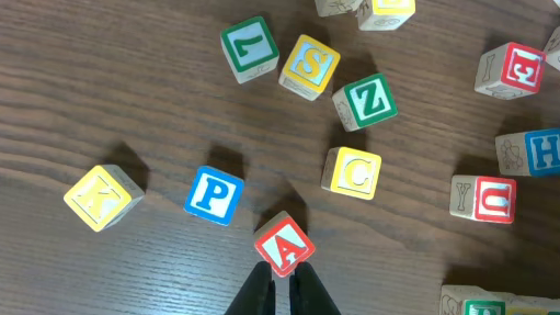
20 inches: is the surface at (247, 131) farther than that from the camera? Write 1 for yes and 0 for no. 0
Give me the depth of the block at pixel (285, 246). 22.7 centimeters
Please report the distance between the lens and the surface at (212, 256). 25.2 centimeters
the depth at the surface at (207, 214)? 22.3 centimeters
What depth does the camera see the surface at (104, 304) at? 24.4 centimeters
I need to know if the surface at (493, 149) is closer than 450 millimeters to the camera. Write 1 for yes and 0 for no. 1
